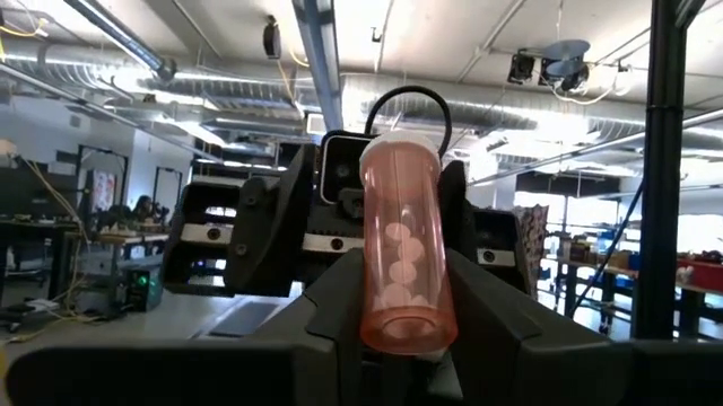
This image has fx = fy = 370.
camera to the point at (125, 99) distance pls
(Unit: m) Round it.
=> The depth is 4.70 metres.
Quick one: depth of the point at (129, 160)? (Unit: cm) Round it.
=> About 485 centimetres.
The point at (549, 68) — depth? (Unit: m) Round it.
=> It's about 3.31 metres away.
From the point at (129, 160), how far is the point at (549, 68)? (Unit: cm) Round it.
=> roughly 511 centimetres
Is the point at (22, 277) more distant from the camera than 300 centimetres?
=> Yes.
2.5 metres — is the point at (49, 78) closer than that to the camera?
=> No.
